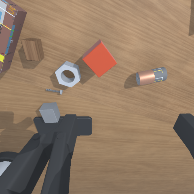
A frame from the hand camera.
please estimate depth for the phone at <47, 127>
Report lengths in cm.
The depth is 29.0 centimeters.

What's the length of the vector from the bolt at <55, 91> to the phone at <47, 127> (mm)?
About 115 millimeters, straight-line.

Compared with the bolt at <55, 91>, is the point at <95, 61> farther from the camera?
No

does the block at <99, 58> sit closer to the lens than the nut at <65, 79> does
Yes

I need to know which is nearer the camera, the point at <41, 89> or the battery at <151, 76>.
The battery at <151, 76>, it seems.

